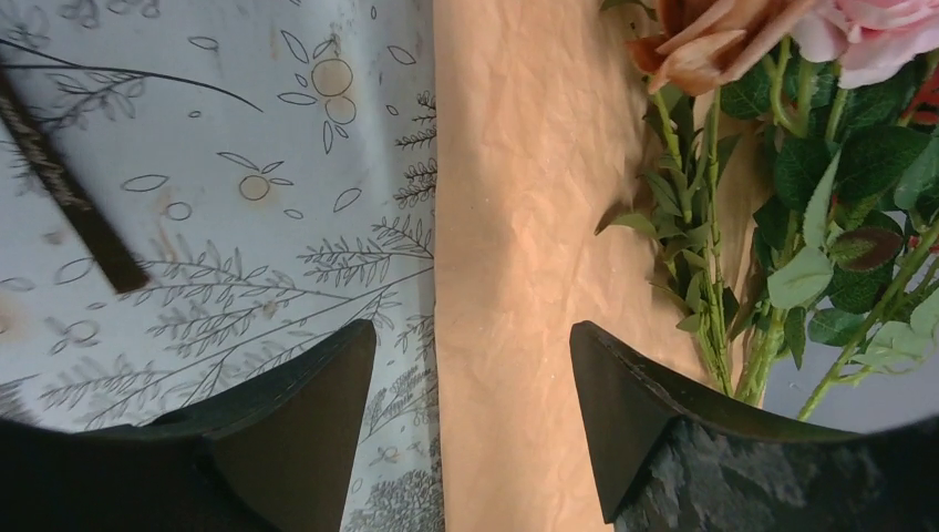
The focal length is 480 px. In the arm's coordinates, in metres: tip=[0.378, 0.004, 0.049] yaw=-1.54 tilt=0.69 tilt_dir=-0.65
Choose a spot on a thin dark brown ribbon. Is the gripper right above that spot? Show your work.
Thin dark brown ribbon: at (125, 274)
Spot straight below the gripper: (433, 295)
Offset right in the picture ≈ -0.091 m
Offset up in the picture ≈ 0.020 m
Picture right, in the arm's axes = (cos(yaw), sin(yaw)) = (cos(-1.54), sin(-1.54)) = (0.031, -1.000)
Picture up, in the arm's axes = (-sin(yaw), cos(yaw)) = (1.000, 0.031)
Move = offset right × picture right + offset up × picture up = -0.091 × (0.031, -1.000) + 0.020 × (1.000, 0.031) = (0.017, 0.092) m
New position = tip + move = (0.378, 0.004) + (0.017, 0.092) = (0.395, 0.096) m
Distance to move = √(0.017² + 0.092²) = 0.094 m
Lined up (within 0.02 m)? 0.094 ≥ 0.02, so no
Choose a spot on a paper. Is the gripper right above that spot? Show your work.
Paper: at (546, 137)
Spot straight below the gripper: (433, 295)
Offset right in the picture ≈ 0.049 m
Offset up in the picture ≈ 0.053 m
Picture right, in the arm's axes = (cos(yaw), sin(yaw)) = (cos(-1.54), sin(-1.54)) = (0.031, -1.000)
Picture up, in the arm's axes = (-sin(yaw), cos(yaw)) = (1.000, 0.031)
Move = offset right × picture right + offset up × picture up = 0.049 × (0.031, -1.000) + 0.053 × (1.000, 0.031) = (0.055, -0.047) m
New position = tip + move = (0.378, 0.004) + (0.055, -0.047) = (0.433, -0.043) m
Distance to move = √(0.055² + (-0.047)²) = 0.072 m
Lined up (within 0.02 m)? 0.072 ≥ 0.02, so no
